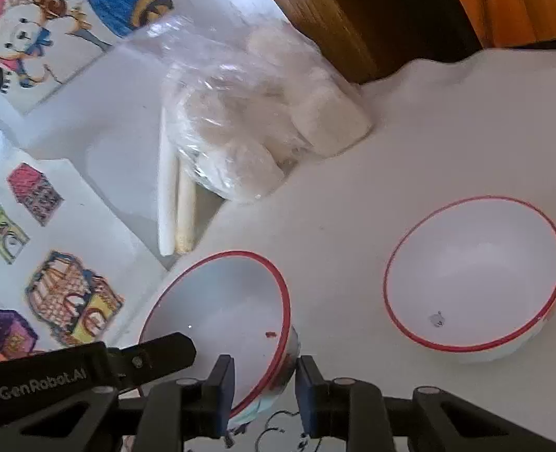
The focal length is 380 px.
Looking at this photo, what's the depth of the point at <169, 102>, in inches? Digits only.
16
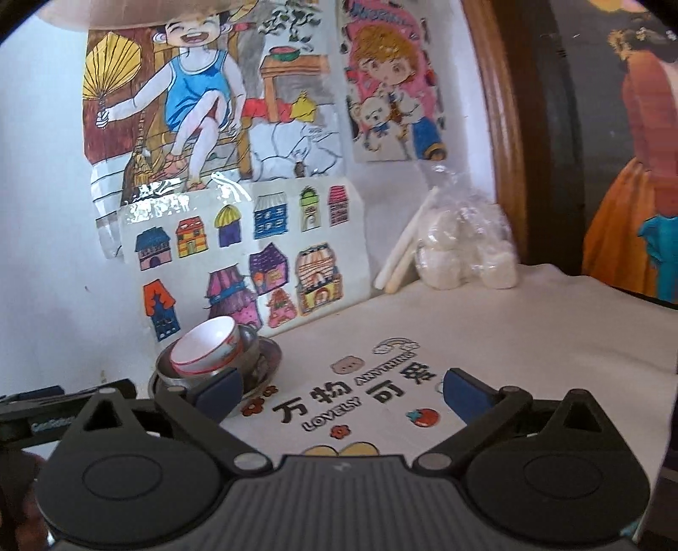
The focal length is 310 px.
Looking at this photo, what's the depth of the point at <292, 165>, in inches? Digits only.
17
